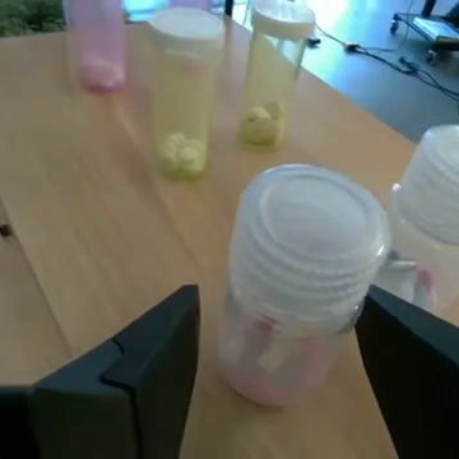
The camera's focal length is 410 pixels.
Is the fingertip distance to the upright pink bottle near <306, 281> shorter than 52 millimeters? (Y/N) Y
